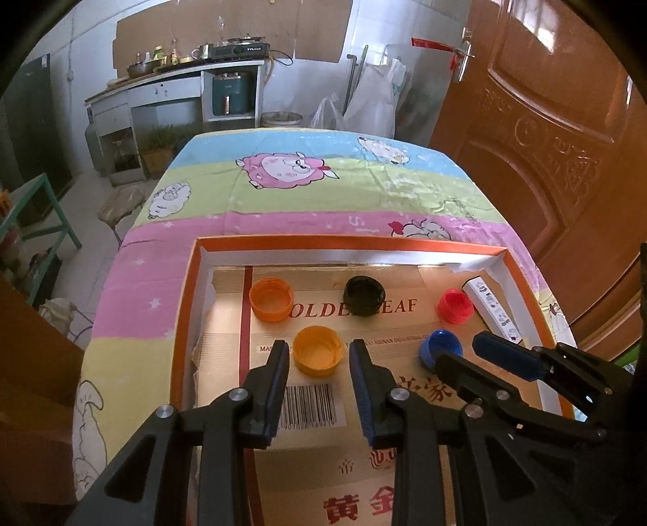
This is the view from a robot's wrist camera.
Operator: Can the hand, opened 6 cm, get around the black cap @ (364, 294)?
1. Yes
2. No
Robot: 1. Yes
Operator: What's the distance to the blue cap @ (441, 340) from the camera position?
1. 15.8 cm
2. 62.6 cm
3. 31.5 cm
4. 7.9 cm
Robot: 1. 15.8 cm
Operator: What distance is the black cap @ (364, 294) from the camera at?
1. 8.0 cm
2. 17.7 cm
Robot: 2. 17.7 cm
